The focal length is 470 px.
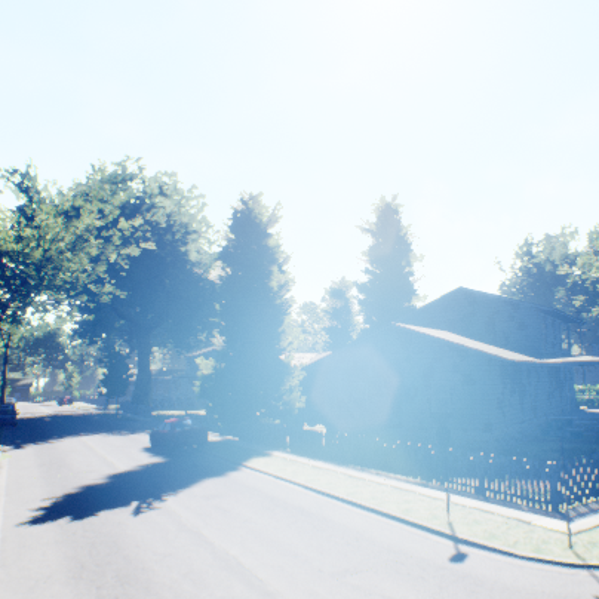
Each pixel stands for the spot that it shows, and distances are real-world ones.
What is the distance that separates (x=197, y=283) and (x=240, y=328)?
29.3 metres

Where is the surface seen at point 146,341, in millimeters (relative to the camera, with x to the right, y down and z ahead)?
(-19654, 5719, 65841)

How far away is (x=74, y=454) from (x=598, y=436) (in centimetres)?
2914

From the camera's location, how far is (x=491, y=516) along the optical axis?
38.1ft

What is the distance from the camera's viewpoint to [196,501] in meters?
15.3

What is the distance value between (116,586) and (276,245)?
24261mm

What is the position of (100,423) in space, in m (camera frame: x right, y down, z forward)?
(-18.70, 12.00, 48.64)

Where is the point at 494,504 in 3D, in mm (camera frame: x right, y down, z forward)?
(5506, 5799, 12711)

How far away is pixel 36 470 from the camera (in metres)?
22.6

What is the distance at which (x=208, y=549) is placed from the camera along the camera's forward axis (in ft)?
35.7

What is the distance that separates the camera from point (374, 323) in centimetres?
5507

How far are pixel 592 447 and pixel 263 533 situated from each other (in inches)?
753

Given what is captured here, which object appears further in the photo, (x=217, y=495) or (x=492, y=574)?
(x=217, y=495)

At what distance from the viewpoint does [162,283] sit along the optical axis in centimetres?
5491

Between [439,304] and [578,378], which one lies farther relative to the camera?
[578,378]

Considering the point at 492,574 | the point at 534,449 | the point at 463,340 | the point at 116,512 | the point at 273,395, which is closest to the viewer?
the point at 492,574

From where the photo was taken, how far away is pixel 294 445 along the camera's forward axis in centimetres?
2489

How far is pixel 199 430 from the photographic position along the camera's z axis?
26867mm

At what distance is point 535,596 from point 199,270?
2210 inches

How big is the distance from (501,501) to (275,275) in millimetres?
20027

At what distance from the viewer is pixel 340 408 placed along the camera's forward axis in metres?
27.7

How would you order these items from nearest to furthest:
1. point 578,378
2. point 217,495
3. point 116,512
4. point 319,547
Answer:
1. point 319,547
2. point 116,512
3. point 217,495
4. point 578,378

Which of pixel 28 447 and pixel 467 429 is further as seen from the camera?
pixel 28 447
